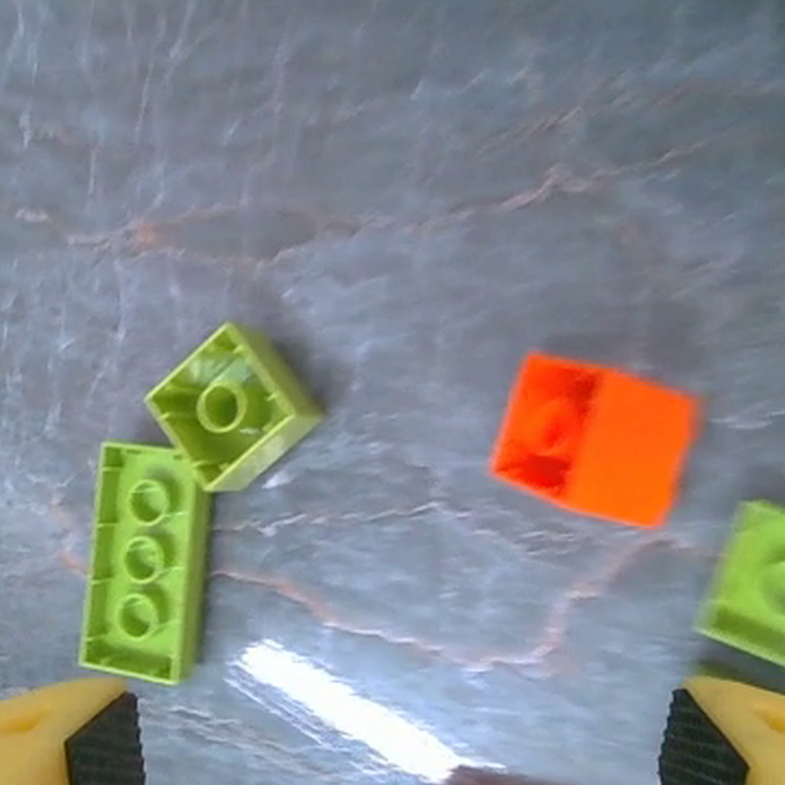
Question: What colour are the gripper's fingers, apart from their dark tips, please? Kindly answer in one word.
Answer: Yellow

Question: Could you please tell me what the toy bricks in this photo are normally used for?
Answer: They are normally used for building things by snapping them together.

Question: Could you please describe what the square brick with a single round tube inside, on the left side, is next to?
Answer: It is next to a longer brick with three round tubes inside.

Question: need to line the fingers up with the single orange brick @ (594, 439), which way, left or right?
Answer: right

